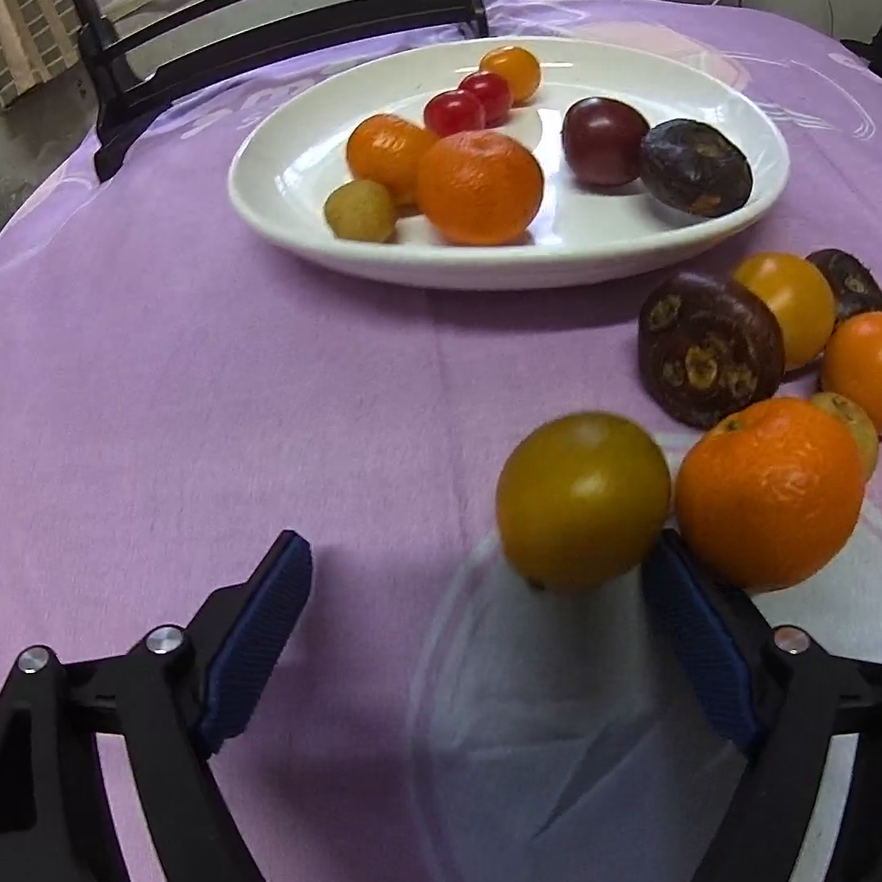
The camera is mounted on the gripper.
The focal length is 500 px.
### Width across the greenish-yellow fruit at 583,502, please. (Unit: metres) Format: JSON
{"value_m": 0.037}

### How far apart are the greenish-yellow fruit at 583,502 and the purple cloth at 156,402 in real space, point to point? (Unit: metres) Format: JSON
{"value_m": 0.155}

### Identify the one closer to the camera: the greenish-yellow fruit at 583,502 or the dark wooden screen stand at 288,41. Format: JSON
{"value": "greenish-yellow fruit"}

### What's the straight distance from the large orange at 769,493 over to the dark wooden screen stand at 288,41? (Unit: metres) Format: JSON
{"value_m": 0.469}

